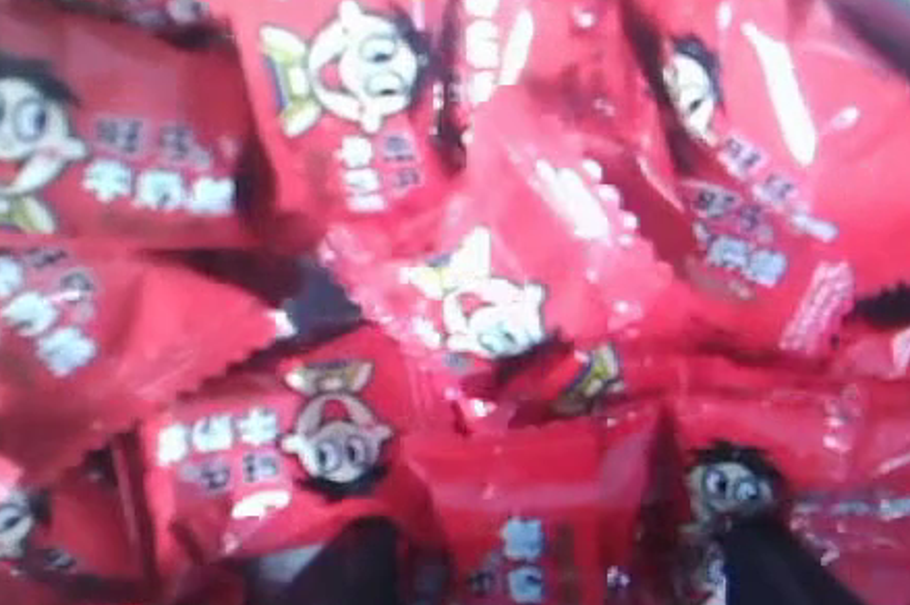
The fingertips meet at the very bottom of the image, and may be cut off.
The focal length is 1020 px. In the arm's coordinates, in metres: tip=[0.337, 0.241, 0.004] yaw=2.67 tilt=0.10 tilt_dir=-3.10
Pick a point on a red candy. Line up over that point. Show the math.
Red candy: at (46, 148)
Where the gripper would land: (566, 594)
Gap right in the picture ≈ -0.051 m
Gap up in the picture ≈ 0.052 m
Picture right, in the arm's axes = (cos(yaw), sin(yaw)) = (cos(2.67), sin(2.67)) = (-0.891, 0.454)
Picture up, in the arm's axes = (-sin(yaw), cos(yaw)) = (-0.454, -0.891)
Move = gap right * picture right + gap up * picture up = -0.051 * (-0.891, 0.454) + 0.052 * (-0.454, -0.891) = (0.022, -0.069) m
New position = tip + move = (0.337, 0.241) + (0.022, -0.069) = (0.359, 0.172) m
Length of the move = sqrt(0.022^2 + (-0.069)^2) = 0.072 m
Already lined up (within 0.02 m)? 0.072 >= 0.02, so no
